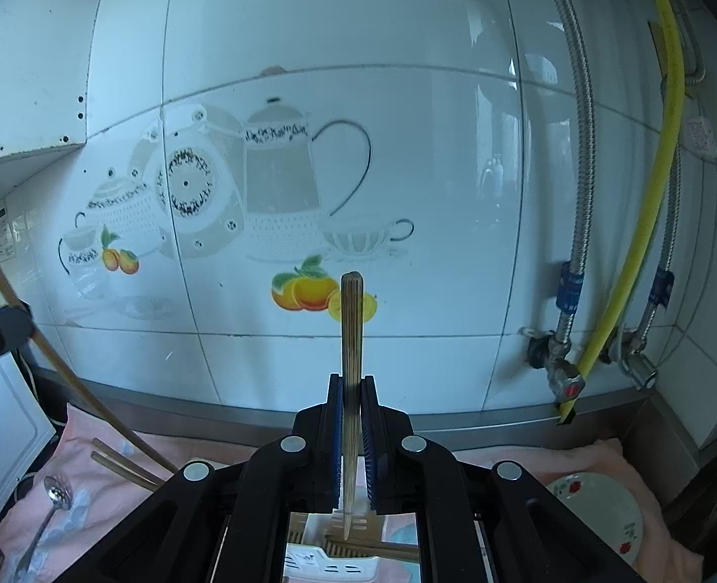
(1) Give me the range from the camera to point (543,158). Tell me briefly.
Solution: Point (543,158) has a depth from the camera of 227 millimeters.
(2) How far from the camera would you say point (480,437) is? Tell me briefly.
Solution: The depth at point (480,437) is 326 millimeters.
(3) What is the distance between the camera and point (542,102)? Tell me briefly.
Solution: Point (542,102) lies at roughly 206 millimeters from the camera.
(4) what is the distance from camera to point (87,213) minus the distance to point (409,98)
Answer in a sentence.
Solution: The difference in camera distance, point (87,213) minus point (409,98), is 41 millimeters.
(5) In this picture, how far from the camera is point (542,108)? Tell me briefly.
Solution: The z-distance from the camera to point (542,108) is 208 millimeters.
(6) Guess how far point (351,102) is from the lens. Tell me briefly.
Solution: The picture puts point (351,102) at a depth of 221 millimeters.
